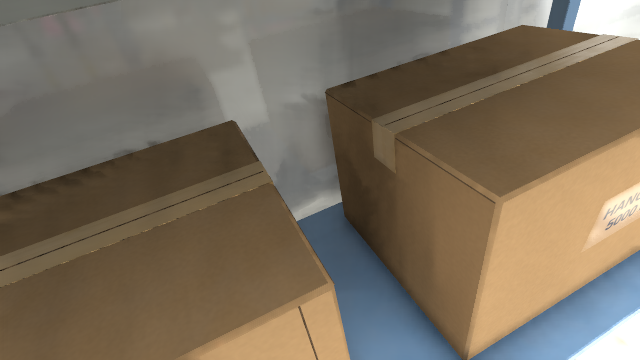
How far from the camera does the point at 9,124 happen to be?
481 mm

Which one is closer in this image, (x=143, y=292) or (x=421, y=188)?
(x=143, y=292)

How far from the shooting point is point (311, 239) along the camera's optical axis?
0.69 m

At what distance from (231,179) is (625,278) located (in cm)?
62.4

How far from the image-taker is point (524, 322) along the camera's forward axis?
47.6 centimetres

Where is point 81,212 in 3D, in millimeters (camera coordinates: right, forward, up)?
(-271, 367, -37)

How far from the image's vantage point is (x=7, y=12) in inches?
12.78

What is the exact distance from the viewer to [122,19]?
476 millimetres

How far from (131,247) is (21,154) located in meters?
0.36

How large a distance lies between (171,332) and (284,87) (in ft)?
1.62

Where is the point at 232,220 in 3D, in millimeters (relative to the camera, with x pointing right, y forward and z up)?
(-85, 314, -39)

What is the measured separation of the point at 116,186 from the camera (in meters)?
0.40

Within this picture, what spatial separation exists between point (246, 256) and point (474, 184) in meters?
0.22

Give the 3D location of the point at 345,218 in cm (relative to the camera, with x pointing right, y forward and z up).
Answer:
(5.7, 72.5, -8.6)

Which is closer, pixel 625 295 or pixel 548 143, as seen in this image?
pixel 548 143

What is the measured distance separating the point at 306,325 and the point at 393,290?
1.158 feet

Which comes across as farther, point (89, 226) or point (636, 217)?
point (636, 217)

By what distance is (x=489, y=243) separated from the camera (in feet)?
1.03

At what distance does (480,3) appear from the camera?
72.3cm

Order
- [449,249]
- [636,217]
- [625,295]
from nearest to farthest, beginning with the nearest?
[449,249] < [636,217] < [625,295]

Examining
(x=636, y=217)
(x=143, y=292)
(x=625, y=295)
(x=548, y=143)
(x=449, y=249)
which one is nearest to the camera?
(x=143, y=292)

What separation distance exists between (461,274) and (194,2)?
1.777 feet

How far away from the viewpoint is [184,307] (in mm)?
242
